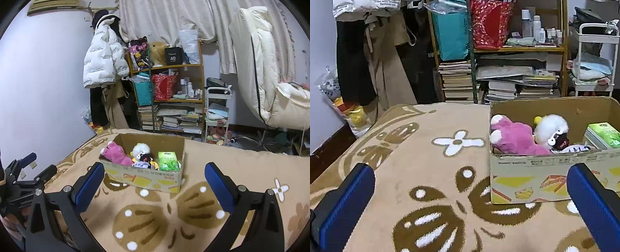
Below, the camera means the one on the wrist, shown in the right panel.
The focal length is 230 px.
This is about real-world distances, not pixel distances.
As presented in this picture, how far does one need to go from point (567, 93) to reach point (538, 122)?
874mm

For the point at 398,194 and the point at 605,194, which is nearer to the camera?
the point at 605,194

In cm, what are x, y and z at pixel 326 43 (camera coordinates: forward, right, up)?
(106.6, -79.3, 44.4)

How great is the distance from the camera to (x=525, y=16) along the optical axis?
1.041 metres

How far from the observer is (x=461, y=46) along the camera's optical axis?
3.565 ft

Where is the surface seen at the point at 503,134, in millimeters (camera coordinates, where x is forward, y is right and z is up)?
(303, 51, -11)

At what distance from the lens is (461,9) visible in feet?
3.204

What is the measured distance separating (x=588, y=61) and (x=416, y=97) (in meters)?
0.961

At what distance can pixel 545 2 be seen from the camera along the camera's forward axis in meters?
1.124

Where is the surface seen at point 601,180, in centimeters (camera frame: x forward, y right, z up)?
(30.5, 20.9, -9.0)

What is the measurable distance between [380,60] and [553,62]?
926 mm

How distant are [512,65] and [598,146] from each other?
3.057 ft

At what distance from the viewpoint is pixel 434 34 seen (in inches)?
42.91

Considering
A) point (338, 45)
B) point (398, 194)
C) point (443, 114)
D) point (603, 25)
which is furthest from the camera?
point (338, 45)

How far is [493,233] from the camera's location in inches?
12.39

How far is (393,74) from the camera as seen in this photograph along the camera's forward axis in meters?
1.167

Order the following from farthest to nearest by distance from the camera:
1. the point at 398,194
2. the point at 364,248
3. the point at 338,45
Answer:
the point at 338,45
the point at 398,194
the point at 364,248

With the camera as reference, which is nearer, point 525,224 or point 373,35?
point 525,224

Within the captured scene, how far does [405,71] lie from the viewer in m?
1.229

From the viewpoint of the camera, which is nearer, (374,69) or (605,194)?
(605,194)

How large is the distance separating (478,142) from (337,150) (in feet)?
3.648

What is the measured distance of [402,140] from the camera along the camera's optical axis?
54.6 cm

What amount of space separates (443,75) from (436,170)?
0.857 meters
